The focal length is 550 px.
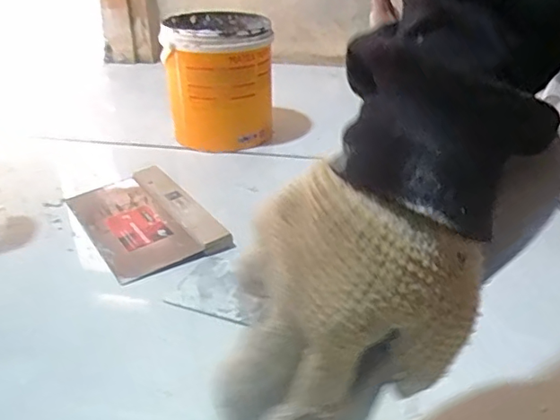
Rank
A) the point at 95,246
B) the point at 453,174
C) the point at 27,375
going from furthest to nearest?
the point at 95,246
the point at 27,375
the point at 453,174

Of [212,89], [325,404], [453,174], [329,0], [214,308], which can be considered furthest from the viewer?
[329,0]

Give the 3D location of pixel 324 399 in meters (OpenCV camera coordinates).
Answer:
(0.021, 0.089, 0.258)

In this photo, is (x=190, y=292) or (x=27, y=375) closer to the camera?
(x=27, y=375)

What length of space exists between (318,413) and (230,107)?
55.9cm

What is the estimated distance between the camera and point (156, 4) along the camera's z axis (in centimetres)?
118.7

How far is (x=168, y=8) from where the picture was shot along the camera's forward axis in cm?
116.0

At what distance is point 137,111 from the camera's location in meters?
1.136

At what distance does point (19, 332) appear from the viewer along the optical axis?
18.18 inches

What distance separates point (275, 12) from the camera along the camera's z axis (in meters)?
1.104

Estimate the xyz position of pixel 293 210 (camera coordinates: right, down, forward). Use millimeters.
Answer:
(6, 0, 257)

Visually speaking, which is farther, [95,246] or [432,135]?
[95,246]

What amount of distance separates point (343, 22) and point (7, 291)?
838 mm

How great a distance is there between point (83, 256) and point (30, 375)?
0.159 m

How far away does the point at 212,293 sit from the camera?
505mm

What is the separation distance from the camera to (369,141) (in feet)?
0.762

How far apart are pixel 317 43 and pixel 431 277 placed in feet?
3.256

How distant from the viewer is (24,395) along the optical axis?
404mm

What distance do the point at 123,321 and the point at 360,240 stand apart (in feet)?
1.015

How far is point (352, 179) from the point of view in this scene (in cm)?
23.4

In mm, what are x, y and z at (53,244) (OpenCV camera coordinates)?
(-233, 36, 586)

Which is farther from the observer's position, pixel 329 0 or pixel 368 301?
pixel 329 0

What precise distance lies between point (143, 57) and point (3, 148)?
0.512m
